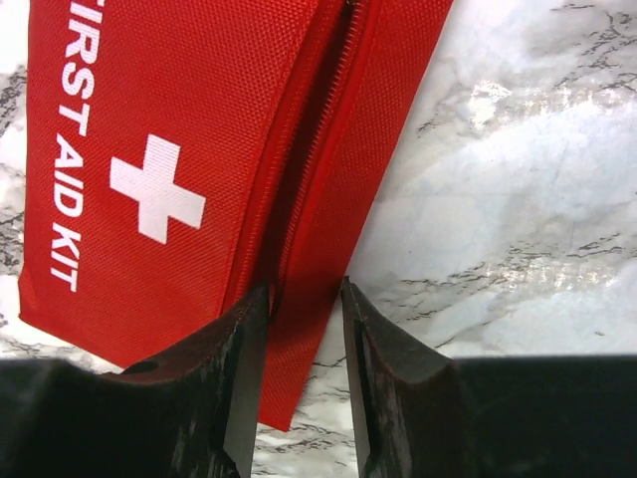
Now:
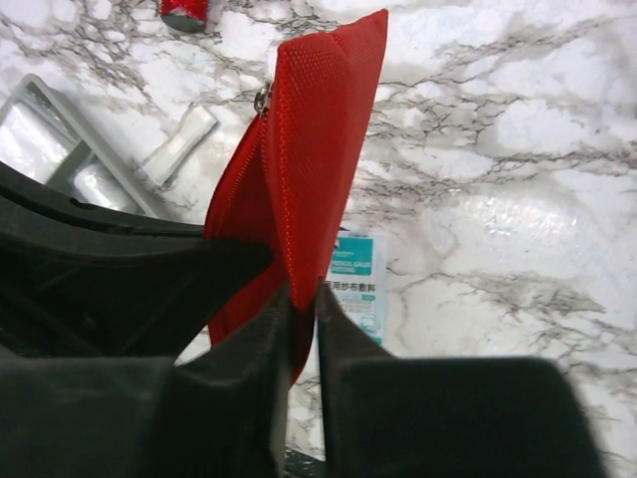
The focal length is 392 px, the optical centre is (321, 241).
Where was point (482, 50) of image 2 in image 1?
[455, 285]
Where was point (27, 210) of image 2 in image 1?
moved
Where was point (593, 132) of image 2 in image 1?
out of view
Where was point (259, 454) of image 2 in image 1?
on the gripper
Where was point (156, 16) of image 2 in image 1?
out of view
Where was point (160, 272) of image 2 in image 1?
moved
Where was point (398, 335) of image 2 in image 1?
out of view
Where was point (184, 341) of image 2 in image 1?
moved
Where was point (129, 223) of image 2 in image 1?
moved
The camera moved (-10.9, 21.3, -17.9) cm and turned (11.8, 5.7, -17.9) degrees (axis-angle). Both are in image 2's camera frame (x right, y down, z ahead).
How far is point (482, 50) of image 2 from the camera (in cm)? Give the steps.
In image 1: (455, 285)
Lens distortion: small
With the camera's turn undone = (455, 285) rotated by (-11.8, -5.7, 17.9) degrees = (386, 401)
Shift in y = 401 - 50 = 351 px
Pixels from centre = 401 - 241 = 160 px
Depth = (focal length * move down - pixels from centre * move ahead) / shift = (392 * 21.3 - 160 * (-17.9)) / 351 = (8349.6 - (-2864)) / 351 = 11213.6 / 351 = 31.9 cm
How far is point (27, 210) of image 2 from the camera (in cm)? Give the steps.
In image 1: it moved, so can't triangulate
Estimated depth: about 11.8 cm
